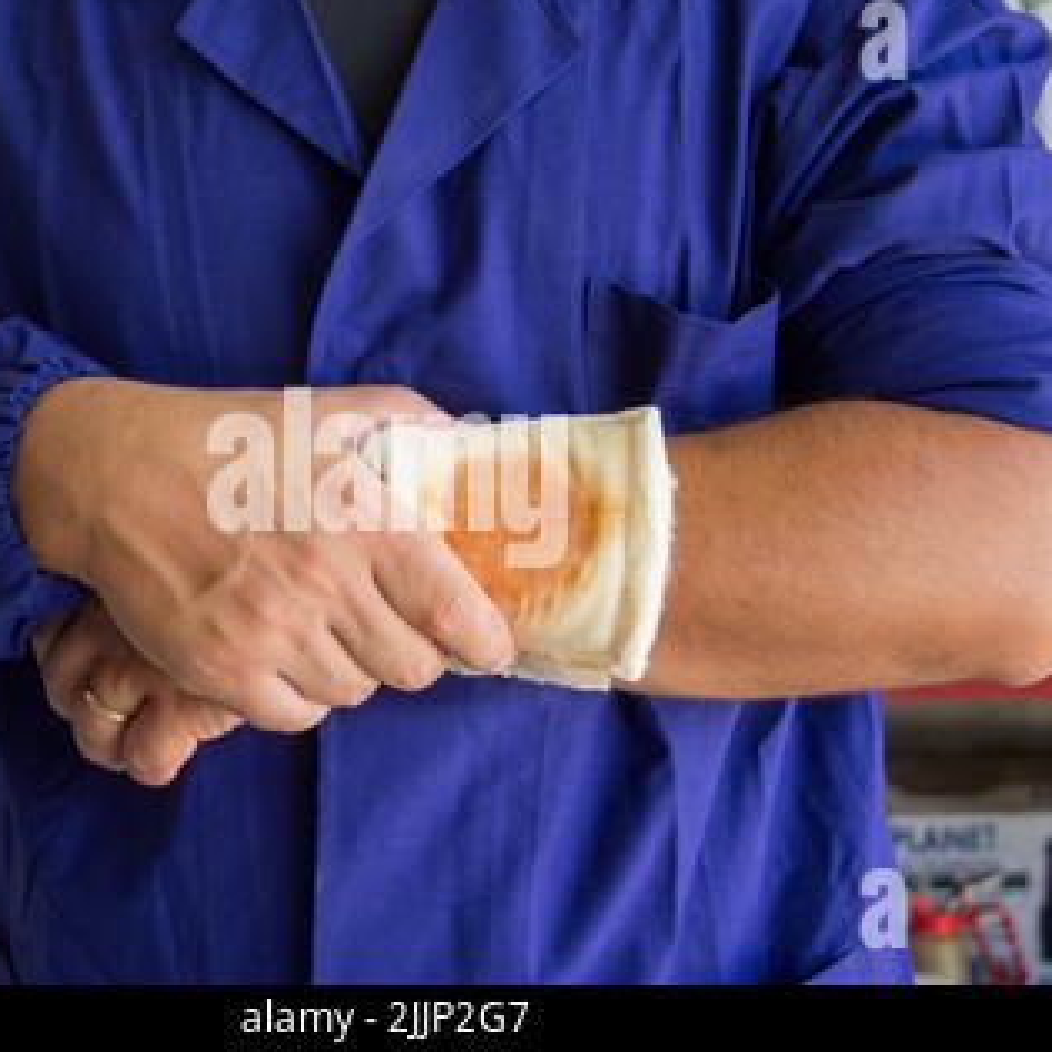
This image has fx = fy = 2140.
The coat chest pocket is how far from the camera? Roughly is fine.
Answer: 105 cm
